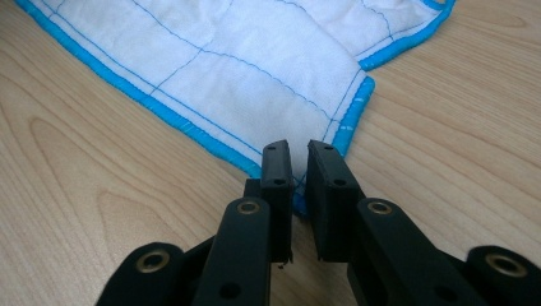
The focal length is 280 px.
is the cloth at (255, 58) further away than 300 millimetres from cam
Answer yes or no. No
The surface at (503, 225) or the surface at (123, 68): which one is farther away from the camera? surface at (123, 68)
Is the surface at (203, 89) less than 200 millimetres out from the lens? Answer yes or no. Yes
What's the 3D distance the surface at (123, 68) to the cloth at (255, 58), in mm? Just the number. 72
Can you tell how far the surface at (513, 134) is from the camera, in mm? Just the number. 124
